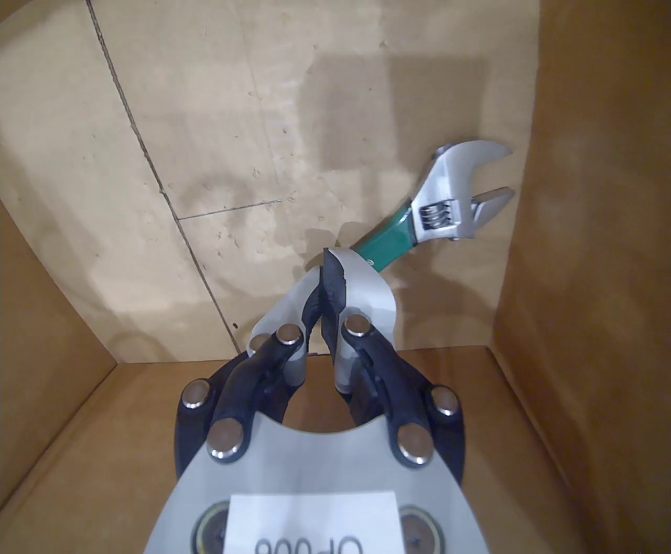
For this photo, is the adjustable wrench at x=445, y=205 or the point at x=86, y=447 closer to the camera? adjustable wrench at x=445, y=205
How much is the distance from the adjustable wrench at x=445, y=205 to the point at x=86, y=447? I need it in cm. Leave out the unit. 24.0
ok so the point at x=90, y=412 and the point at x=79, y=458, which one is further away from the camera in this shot point at x=90, y=412
